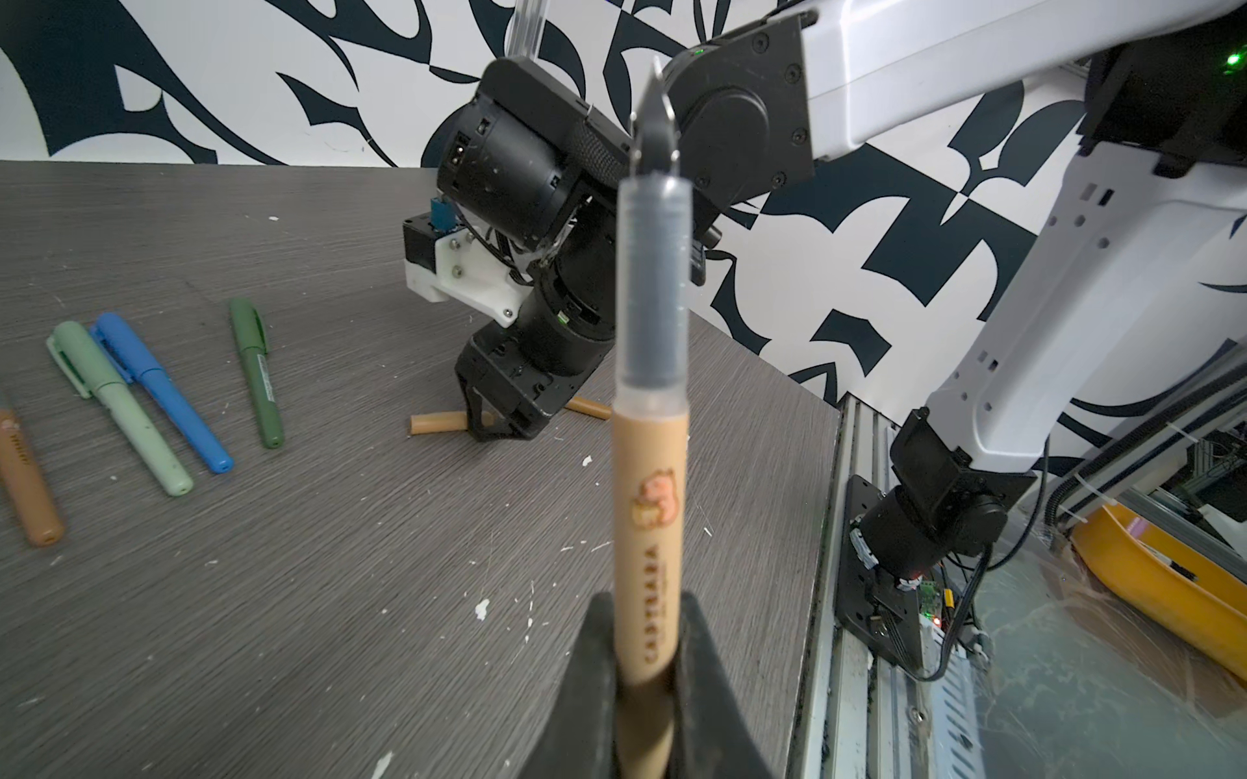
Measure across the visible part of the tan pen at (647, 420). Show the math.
True size ≈ 1.1 cm
Opposite edges: (612, 420), (688, 422)
Size in the image = √((688 - 612)² + (422 - 420)²) = 76 px
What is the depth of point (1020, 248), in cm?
54.3
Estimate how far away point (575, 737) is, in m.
0.06
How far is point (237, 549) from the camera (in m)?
0.22
